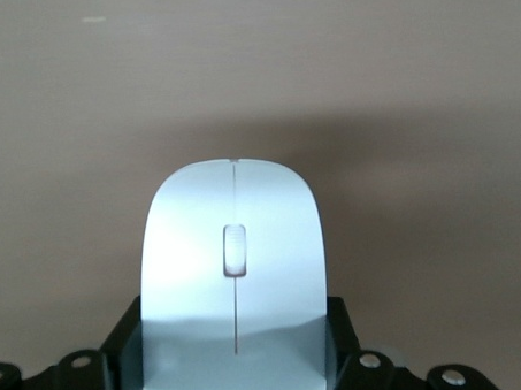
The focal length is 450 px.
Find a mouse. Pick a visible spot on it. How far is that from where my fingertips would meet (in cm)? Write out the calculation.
Where the fingertips would meet: pixel (237, 318), depth ≈ 16.4 cm
Mouse: pixel (232, 282), depth ≈ 13.5 cm
Ahead = object depth - fingertip depth = 13.5 - 16.4 = -2.9 cm
Right of the fingertips ≈ 0.0 cm
Down from the fingertips ≈ -2.2 cm
Distance = sqrt(ahead^2 + right^2 + down^2) = sqrt((-2.9)^2 + 0.0^2 + (-2.2)^2) = 3.6 cm
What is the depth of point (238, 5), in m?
0.224
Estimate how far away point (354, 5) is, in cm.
22.4
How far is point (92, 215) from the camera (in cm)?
24.8
